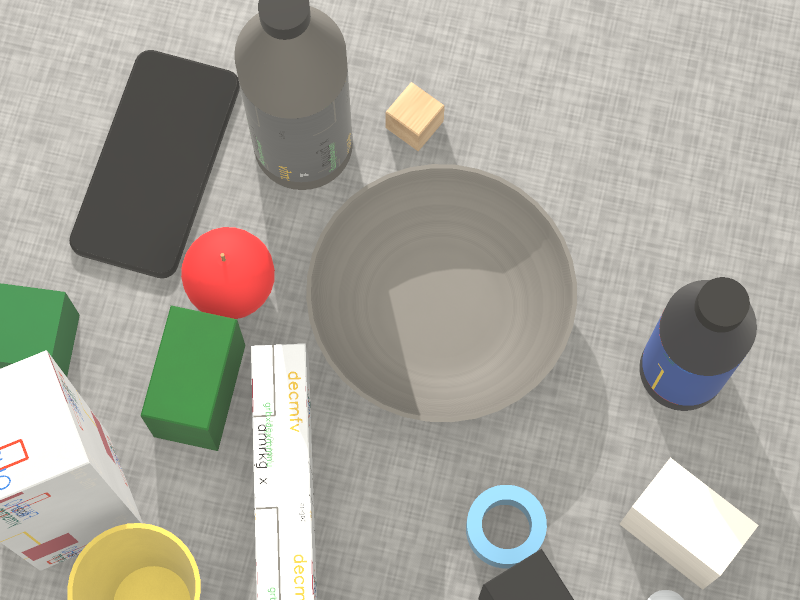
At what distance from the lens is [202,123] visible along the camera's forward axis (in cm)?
116.7

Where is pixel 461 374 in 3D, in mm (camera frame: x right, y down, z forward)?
(41, 49, 1116)

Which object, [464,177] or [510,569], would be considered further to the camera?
[464,177]

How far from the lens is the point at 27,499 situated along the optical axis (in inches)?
35.94

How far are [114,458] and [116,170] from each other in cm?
20.7

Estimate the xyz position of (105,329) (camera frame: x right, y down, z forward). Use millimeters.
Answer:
(-198, 20, 1131)

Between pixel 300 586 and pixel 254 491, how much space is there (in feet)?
0.217

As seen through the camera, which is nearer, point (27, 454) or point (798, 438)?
point (27, 454)

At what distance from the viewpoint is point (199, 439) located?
1081mm

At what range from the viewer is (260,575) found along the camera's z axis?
1037 mm

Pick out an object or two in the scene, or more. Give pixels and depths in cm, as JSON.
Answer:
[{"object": "block", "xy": [193, 378], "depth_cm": 105.6}]

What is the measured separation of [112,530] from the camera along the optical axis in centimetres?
101.1

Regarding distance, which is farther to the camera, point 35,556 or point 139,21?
point 139,21

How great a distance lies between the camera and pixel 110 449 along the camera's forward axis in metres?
1.073

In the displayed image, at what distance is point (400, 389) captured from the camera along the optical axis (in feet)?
3.620

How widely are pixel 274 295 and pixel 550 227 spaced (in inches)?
7.54

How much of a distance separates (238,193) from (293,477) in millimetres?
217

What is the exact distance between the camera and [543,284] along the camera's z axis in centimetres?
112.2
